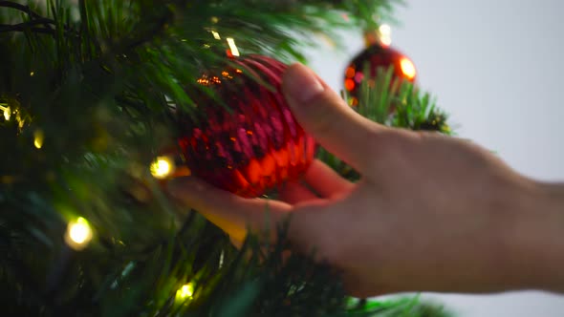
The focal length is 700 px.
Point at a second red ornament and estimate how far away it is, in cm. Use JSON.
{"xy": [376, 64], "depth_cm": 65.5}
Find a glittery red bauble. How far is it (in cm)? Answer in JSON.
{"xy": [246, 130], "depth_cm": 32.6}
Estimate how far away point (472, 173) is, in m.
0.31
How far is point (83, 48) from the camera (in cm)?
33.8
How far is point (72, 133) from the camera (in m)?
0.26
